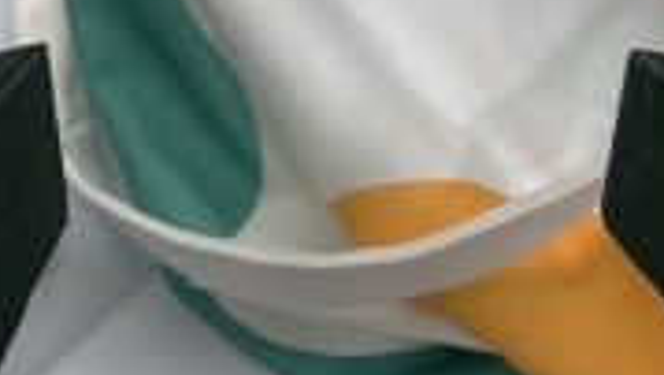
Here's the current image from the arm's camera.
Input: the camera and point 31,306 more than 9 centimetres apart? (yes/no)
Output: Yes
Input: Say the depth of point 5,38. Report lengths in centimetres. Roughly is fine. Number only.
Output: 26
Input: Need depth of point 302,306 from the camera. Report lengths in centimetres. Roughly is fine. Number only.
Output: 17
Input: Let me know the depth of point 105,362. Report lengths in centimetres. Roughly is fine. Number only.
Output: 21
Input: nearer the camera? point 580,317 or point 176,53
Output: point 580,317
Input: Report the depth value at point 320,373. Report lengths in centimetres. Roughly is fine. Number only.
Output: 21
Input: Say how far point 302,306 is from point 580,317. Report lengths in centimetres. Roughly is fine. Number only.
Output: 6
